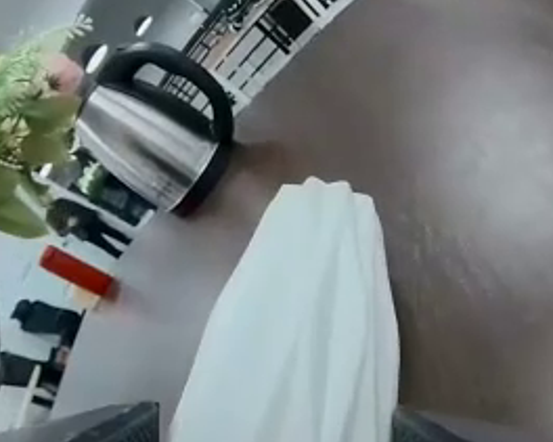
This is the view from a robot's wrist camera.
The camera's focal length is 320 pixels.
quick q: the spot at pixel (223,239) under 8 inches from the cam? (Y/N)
N
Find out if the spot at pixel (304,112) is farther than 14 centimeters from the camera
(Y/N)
Y
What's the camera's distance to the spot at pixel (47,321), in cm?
247.7
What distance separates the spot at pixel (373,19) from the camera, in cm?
32.7
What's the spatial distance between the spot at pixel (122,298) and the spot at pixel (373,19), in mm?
547
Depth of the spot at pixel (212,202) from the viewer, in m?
0.382
